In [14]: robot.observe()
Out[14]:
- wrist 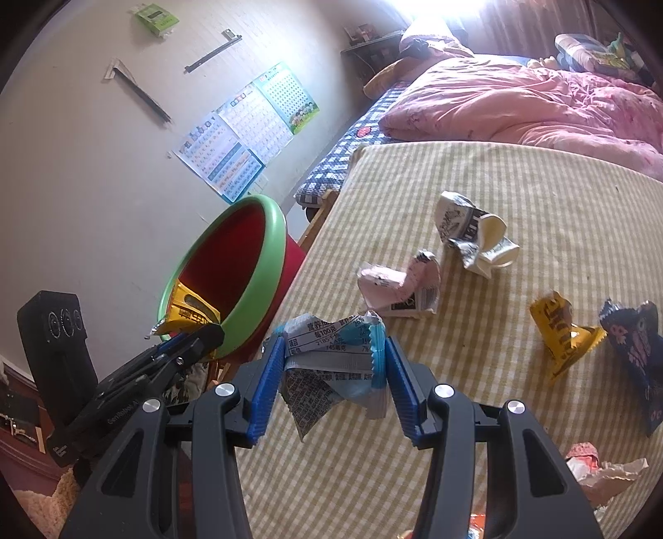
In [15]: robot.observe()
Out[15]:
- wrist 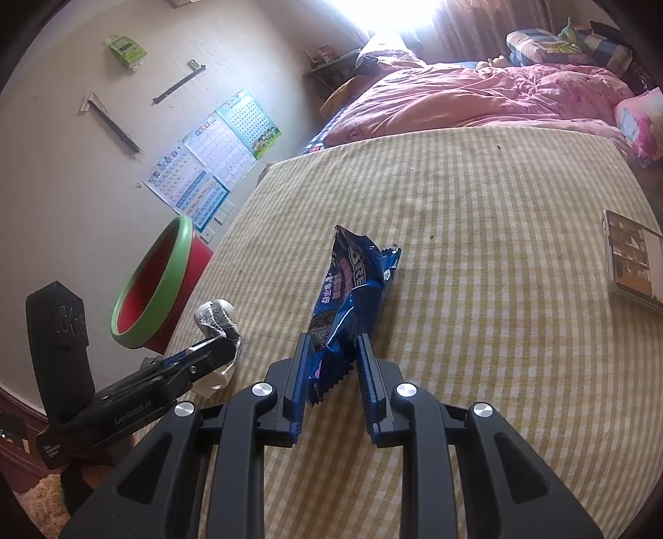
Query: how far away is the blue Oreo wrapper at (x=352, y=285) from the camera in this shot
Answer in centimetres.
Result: It's about 13.9 cm away.
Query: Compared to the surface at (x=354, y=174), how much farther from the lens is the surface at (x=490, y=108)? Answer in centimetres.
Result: 28.5 cm behind.
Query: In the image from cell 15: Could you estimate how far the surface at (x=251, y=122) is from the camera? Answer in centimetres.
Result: Approximately 173.2 cm.
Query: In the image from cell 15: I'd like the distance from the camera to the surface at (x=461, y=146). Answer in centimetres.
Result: Close to 22.7 cm.
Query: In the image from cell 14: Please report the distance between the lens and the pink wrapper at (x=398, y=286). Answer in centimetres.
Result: Its depth is about 18.1 cm.
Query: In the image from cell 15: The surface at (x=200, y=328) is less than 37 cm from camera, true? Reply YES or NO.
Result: YES
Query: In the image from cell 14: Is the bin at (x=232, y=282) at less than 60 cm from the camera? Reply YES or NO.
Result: YES
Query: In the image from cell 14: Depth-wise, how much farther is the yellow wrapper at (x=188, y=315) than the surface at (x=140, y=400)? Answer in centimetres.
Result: Roughly 5.2 cm farther from the camera.
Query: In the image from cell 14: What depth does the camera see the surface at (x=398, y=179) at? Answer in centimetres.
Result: It's roughly 29.0 cm from the lens.
